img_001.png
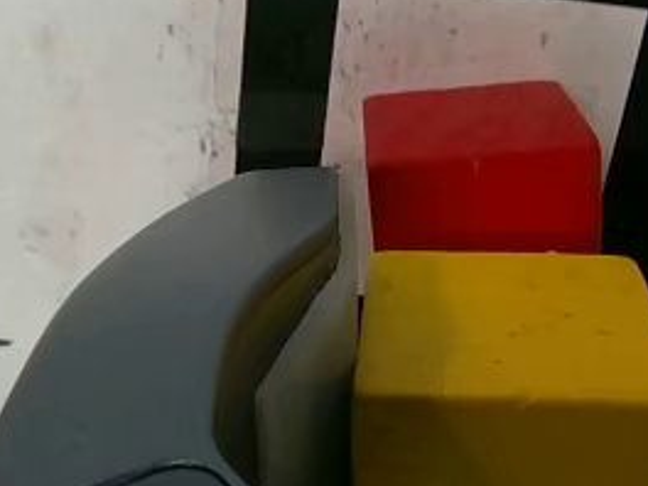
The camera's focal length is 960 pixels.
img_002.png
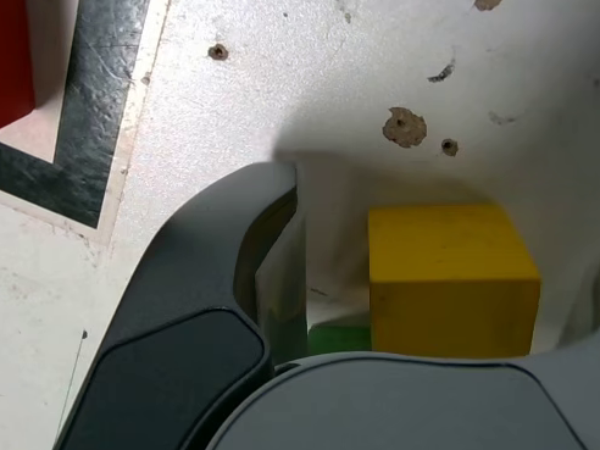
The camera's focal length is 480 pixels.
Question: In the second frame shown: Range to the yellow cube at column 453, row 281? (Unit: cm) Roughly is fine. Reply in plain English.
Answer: Its depth is about 11 centimeters.

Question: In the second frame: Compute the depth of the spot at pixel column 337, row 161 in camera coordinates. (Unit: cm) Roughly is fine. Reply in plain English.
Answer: I'd estimate 14 centimeters.

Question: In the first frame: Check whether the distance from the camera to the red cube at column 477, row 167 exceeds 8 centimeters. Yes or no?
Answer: yes

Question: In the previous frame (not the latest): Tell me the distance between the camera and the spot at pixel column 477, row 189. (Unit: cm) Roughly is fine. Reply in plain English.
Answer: 16 centimeters, roughly.

